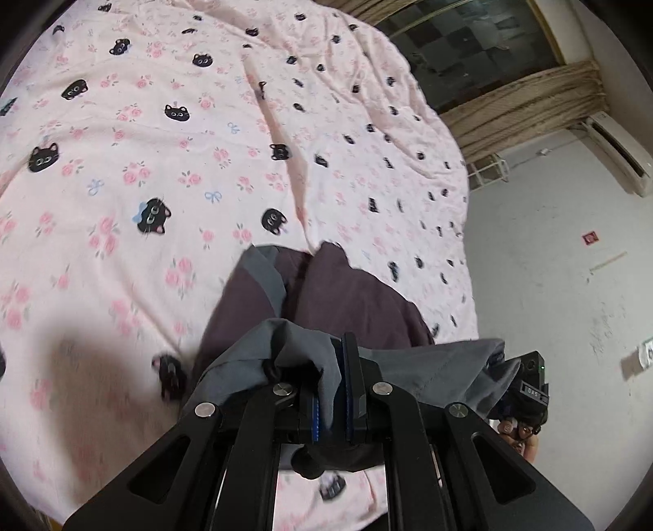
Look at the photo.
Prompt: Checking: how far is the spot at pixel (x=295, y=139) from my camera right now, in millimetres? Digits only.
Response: 316

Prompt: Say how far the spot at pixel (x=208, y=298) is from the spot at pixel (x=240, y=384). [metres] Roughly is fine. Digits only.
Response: 0.10

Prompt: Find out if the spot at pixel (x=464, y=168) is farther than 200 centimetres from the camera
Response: no

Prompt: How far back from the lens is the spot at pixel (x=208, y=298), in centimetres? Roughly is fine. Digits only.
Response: 17

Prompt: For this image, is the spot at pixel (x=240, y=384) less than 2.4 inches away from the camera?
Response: no

